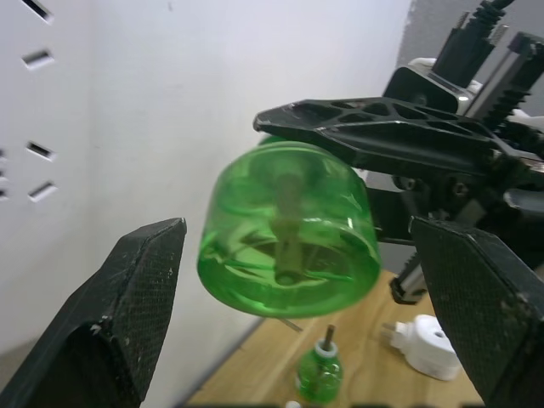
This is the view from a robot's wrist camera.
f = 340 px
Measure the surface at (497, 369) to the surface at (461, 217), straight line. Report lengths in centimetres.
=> 6.4
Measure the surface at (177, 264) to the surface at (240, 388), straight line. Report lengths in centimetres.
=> 28.3
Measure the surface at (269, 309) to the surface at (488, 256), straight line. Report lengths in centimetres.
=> 6.0
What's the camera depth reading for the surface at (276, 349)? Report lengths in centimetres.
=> 37.3
